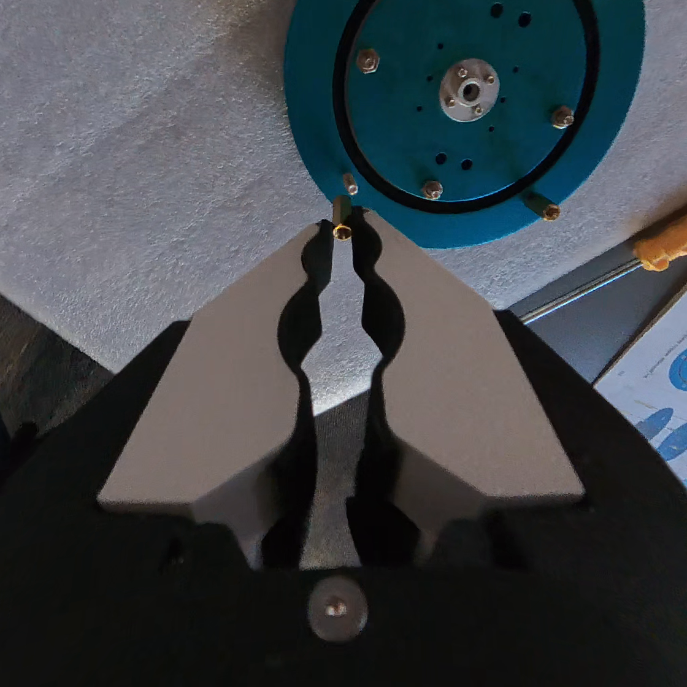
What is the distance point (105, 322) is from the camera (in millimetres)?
230

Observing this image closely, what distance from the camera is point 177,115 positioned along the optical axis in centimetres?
17.1

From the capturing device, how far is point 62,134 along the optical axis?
171mm

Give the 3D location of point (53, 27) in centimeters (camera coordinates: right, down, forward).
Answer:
(-9.7, -10.5, 14.9)

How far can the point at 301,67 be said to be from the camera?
5.67 inches

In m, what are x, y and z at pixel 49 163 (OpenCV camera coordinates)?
(-0.112, -0.069, 0.178)

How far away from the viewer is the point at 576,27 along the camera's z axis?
14.4cm

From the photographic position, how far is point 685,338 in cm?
27.3

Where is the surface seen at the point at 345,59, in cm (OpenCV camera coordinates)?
(0.0, -9.2, 14.5)

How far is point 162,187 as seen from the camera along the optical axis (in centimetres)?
18.8

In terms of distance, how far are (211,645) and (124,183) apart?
6.98 inches

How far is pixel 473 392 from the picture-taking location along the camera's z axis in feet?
0.268

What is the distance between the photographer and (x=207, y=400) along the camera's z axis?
8.1 centimetres
